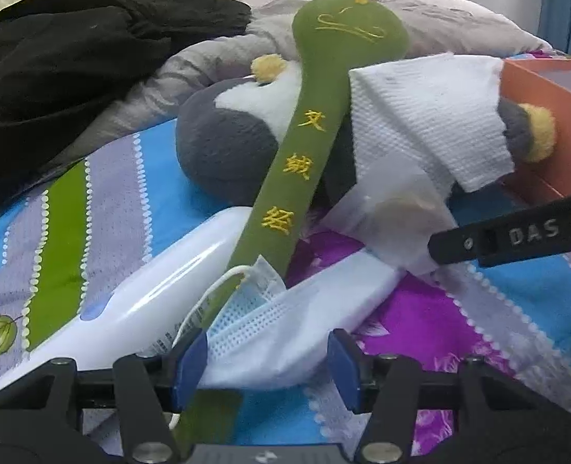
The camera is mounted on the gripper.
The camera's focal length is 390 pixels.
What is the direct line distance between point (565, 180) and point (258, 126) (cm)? approximately 26 cm
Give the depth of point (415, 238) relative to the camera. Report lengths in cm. approximately 25 cm
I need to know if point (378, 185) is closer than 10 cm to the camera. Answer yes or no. no
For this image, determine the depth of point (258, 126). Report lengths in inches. approximately 11 in
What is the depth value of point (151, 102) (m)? approximately 0.44 m
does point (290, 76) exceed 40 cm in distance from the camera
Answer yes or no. no
